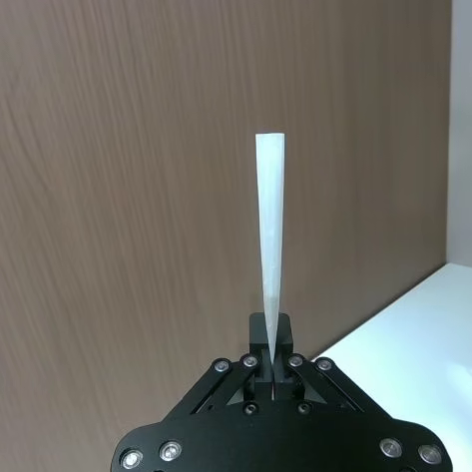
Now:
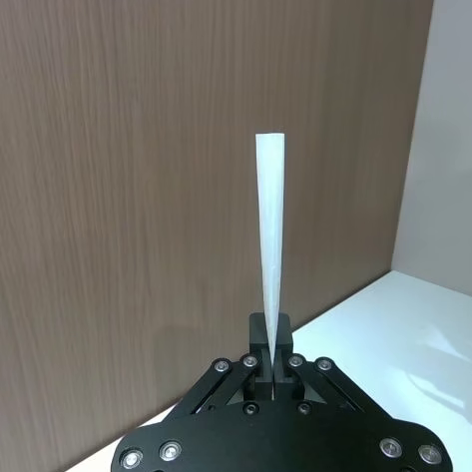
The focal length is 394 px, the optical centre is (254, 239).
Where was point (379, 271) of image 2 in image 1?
[434, 265]
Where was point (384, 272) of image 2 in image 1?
[440, 266]
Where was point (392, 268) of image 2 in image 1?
[448, 261]
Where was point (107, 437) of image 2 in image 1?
hidden
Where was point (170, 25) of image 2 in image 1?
[185, 67]
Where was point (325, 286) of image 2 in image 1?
[375, 287]
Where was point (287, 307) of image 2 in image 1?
[337, 311]
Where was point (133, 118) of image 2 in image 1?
[163, 155]
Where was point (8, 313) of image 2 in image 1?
[76, 340]
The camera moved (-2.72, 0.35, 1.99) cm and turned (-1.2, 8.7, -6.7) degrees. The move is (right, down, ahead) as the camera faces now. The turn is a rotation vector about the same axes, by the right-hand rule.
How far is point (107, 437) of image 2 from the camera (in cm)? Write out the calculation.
Same point in image 1: hidden, so can't triangulate
Estimated depth ≈ 39.3 cm
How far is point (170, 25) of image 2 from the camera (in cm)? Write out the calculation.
Same point in image 1: (185, 67)
Lens distortion: small
Corrected for the turn = (185, 67) rotated by (1.2, -8.7, 6.7) degrees = (143, 40)
Shift in x = 143 − 170 = -27 px
Pixels from centre = 143 − 254 = -111 px
Depth = (focal length × move right − pixels from centre × move ahead) ÷ shift = (394 × (-2.72) − (-111) × 1.99) ÷ (-27) = (-1071.68 − (-220.89)) ÷ (-27) = -850.79 ÷ (-27) = 31.5 cm
